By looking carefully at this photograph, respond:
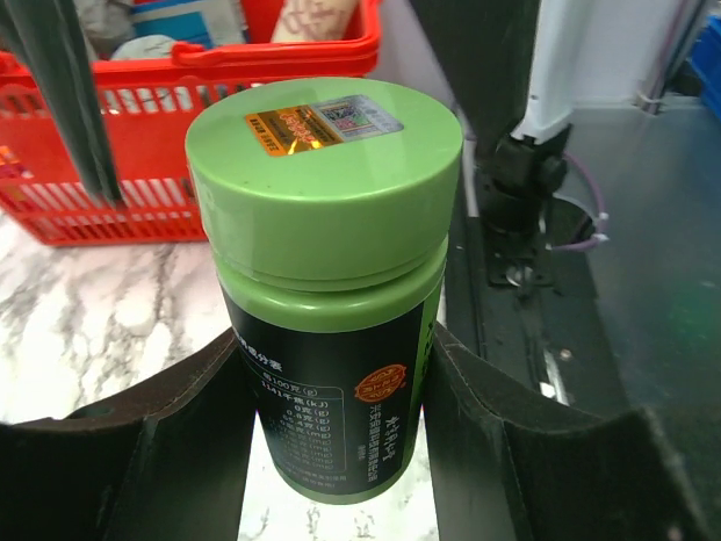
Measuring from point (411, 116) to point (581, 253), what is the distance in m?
0.497

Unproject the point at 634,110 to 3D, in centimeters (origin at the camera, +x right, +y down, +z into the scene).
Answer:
(42.6, -24.8, 70.0)

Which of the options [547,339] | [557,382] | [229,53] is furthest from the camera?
[547,339]

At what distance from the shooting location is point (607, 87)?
0.707 meters

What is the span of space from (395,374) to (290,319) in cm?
3.0

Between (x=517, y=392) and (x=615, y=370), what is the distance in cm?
40.2

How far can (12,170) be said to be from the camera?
0.446 m

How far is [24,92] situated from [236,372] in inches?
15.21

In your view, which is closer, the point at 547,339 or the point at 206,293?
the point at 547,339

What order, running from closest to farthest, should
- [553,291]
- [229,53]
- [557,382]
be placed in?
[229,53] → [557,382] → [553,291]

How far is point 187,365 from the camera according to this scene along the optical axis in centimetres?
10.2

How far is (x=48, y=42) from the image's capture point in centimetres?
6.4

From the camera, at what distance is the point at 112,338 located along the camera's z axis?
0.466 metres

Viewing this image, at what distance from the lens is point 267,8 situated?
600mm

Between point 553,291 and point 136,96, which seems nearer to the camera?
point 136,96

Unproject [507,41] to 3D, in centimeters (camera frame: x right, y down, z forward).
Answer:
(3.2, -5.0, 9.9)

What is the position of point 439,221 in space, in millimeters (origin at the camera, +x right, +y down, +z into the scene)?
(13, -8, 76)

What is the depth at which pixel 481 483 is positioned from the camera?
72mm

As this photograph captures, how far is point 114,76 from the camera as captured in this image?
13.91 inches

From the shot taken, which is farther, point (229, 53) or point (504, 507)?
point (229, 53)

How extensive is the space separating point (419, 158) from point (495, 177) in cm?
43.3

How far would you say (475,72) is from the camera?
0.358ft

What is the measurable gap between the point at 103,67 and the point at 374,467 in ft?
1.224
